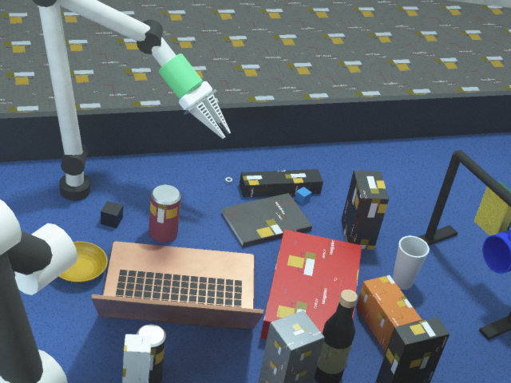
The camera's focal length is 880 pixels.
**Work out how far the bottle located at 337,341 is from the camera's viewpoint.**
About 164 centimetres.

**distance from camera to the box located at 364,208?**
About 196 centimetres.

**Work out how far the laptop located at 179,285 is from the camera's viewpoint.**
About 187 centimetres.

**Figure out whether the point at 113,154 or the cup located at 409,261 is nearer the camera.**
The cup located at 409,261.

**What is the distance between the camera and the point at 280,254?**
About 191 centimetres.

